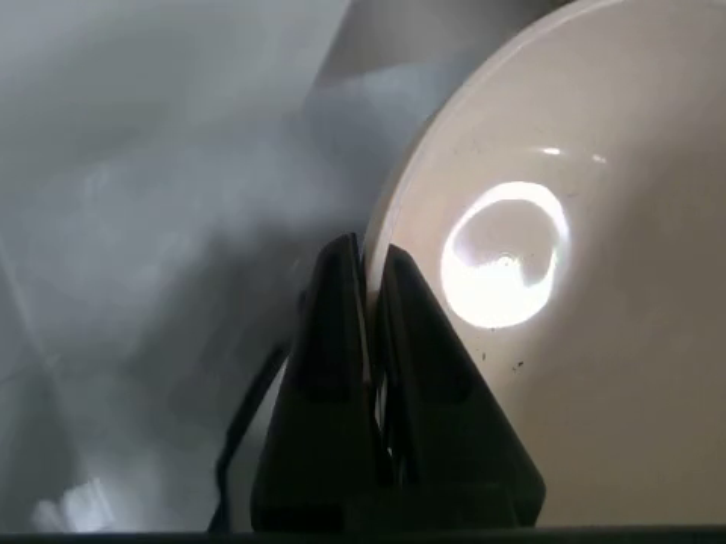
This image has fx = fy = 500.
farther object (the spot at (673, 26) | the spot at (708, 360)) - the spot at (708, 360)
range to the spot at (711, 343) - 162 millimetres
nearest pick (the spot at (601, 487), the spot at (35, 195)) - the spot at (601, 487)
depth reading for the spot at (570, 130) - 158 millimetres
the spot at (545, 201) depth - 170 millimetres
